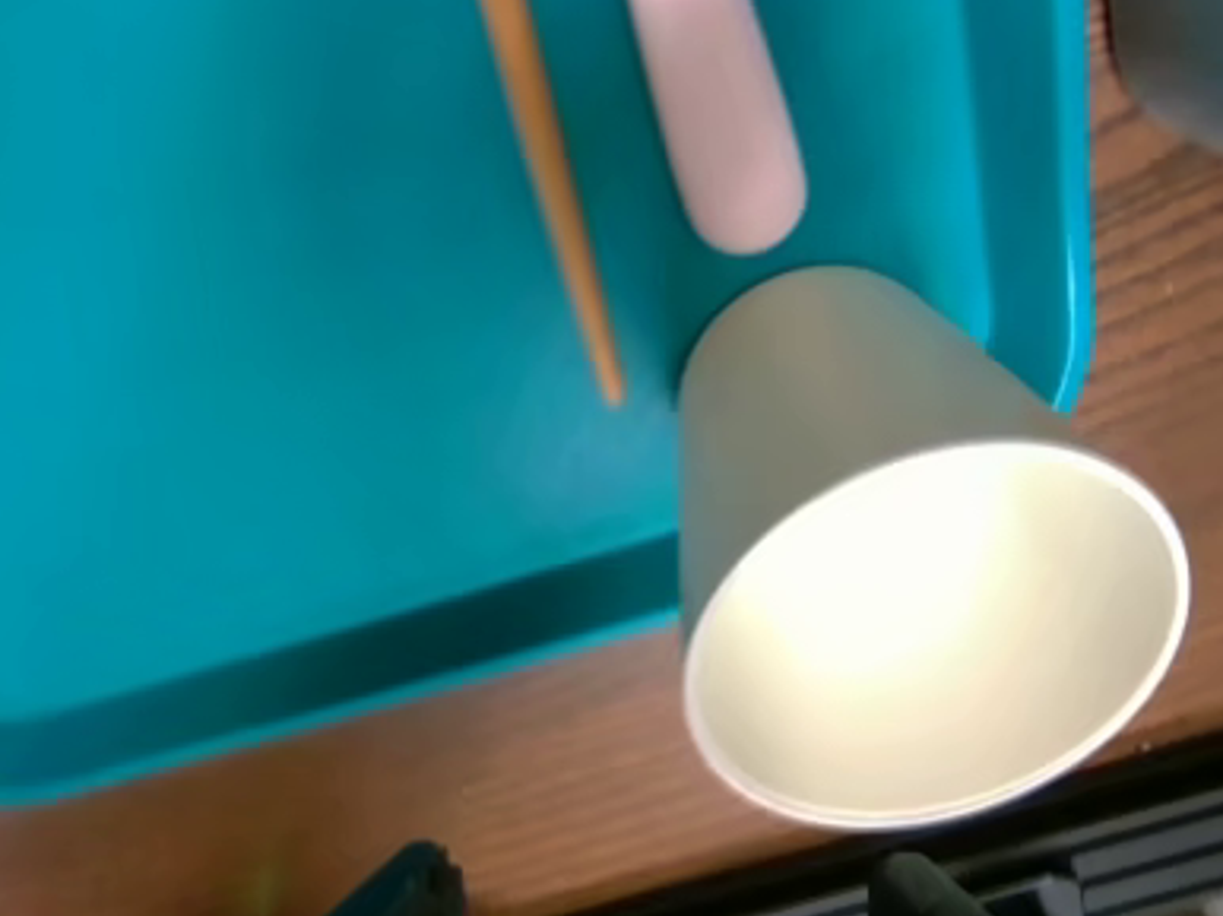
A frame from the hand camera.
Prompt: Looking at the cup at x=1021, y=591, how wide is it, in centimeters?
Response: Close to 7 centimeters.

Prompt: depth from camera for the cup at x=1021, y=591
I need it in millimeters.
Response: I'd estimate 169 millimeters.

